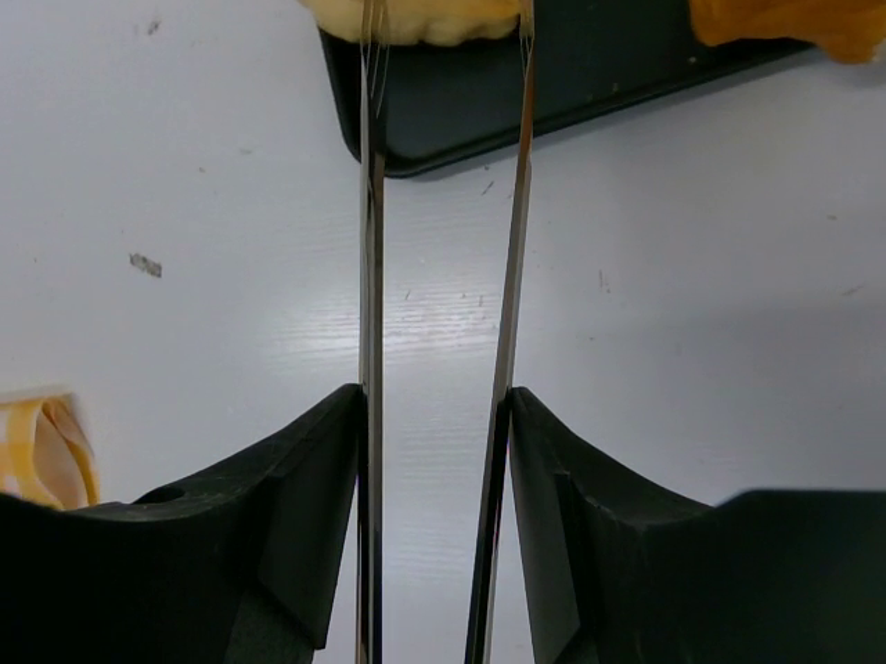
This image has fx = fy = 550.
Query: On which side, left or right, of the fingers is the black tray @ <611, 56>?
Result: right
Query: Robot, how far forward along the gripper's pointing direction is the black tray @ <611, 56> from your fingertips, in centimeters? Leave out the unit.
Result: 22.2
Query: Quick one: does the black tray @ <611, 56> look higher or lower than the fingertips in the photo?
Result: higher
